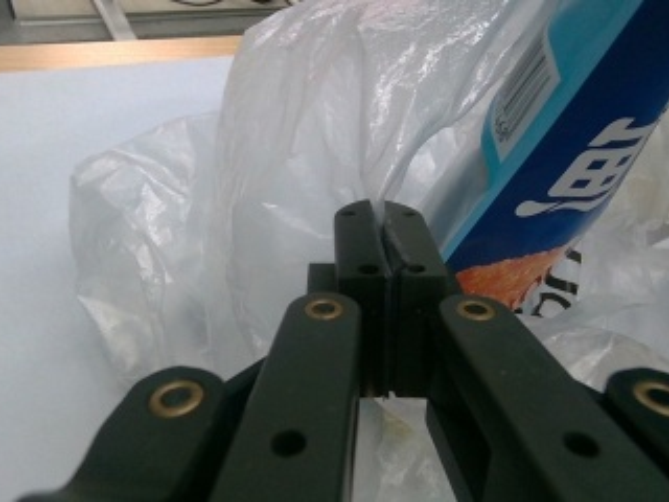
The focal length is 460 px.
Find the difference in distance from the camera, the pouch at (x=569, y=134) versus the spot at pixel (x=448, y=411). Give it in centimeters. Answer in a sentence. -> Subtracting the depth of the spot at pixel (x=448, y=411) from that of the pouch at (x=569, y=134) gives 3.6 centimeters.
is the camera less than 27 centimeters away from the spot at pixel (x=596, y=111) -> yes
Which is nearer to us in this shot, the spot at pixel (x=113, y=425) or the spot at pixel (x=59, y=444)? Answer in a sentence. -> The spot at pixel (x=113, y=425) and the spot at pixel (x=59, y=444) differ in depth, and the closer of them is the spot at pixel (x=113, y=425).
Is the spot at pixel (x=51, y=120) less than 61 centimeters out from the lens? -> yes
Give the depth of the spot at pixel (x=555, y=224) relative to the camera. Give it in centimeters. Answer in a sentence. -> The camera sees the spot at pixel (x=555, y=224) at a depth of 14.6 centimeters.
